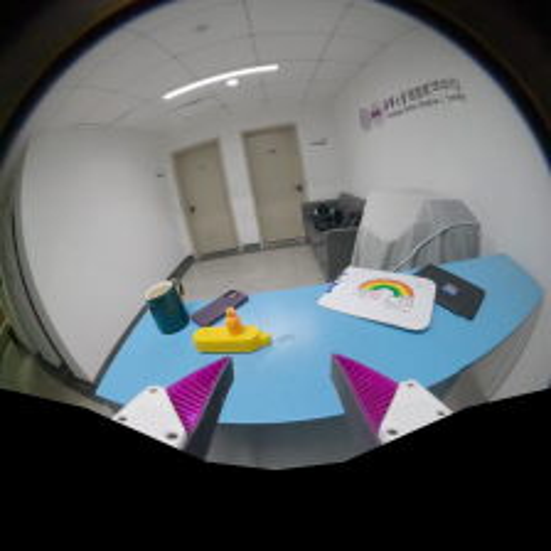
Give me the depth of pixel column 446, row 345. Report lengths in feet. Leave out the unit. 1.0
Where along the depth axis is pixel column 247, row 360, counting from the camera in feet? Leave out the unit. 1.3
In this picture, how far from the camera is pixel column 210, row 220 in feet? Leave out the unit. 11.8
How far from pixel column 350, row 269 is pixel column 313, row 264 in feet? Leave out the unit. 7.1
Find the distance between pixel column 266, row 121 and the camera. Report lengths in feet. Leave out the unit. 9.3
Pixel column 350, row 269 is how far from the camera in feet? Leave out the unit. 2.2
